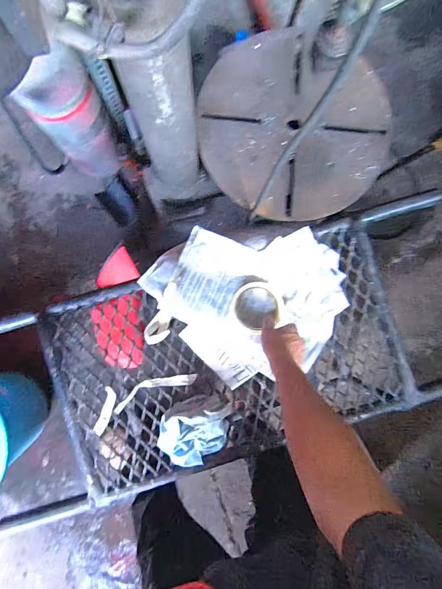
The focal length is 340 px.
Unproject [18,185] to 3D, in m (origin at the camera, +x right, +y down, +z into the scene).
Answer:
(-0.709, -0.381, 1.181)

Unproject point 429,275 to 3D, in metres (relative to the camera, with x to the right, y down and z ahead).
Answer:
(0.817, -0.075, 1.321)

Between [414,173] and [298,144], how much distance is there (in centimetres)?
74.6

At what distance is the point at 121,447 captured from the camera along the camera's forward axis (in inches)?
25.63

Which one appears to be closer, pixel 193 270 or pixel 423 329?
pixel 193 270

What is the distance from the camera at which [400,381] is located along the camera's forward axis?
671 millimetres

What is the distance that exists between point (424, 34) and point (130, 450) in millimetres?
1741

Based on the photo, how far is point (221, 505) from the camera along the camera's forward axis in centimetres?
116.2

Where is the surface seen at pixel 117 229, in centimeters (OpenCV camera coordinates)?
(-35.9, -22.4, 116.7)

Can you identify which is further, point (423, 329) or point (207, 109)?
point (423, 329)

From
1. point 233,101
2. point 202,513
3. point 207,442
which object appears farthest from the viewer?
point 202,513

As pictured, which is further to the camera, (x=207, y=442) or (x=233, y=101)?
(x=233, y=101)

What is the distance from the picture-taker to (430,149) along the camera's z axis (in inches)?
47.92

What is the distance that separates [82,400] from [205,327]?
0.271m

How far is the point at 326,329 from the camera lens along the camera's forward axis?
662 mm

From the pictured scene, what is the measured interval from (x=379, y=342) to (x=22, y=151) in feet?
4.120

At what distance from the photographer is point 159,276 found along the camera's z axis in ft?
2.185

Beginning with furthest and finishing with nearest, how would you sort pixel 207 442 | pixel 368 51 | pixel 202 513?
pixel 368 51 → pixel 202 513 → pixel 207 442

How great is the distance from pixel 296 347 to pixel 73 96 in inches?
30.24

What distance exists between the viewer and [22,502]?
116.3 cm

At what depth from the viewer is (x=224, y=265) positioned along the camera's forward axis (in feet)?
2.173

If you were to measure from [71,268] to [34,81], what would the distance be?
0.658 m

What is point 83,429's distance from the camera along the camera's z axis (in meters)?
0.643
